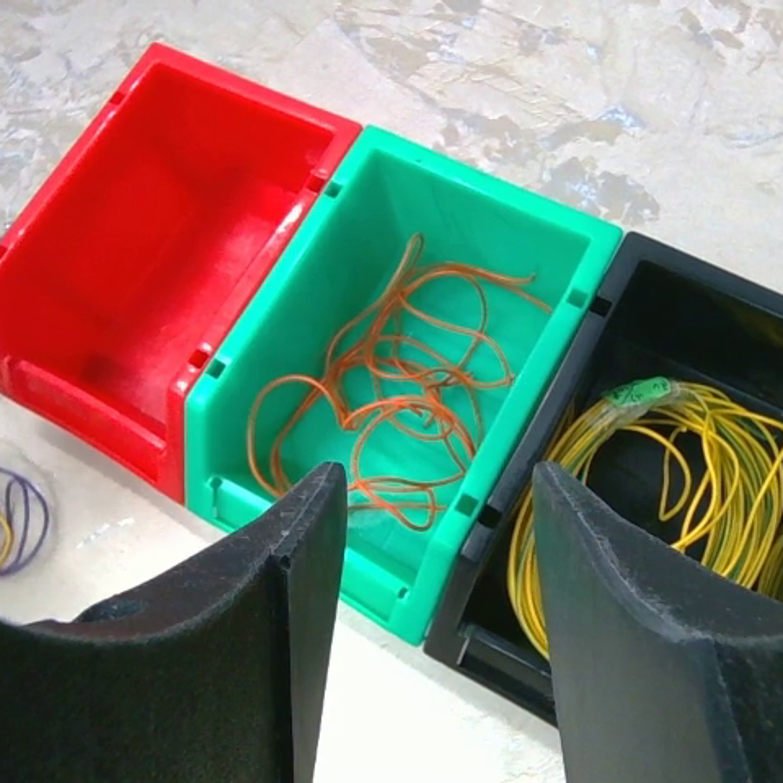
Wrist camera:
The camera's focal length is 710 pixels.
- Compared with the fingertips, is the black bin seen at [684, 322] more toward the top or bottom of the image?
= top
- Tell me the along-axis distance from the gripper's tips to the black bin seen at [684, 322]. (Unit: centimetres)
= 13.1
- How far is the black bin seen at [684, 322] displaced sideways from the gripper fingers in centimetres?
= 10.2 right
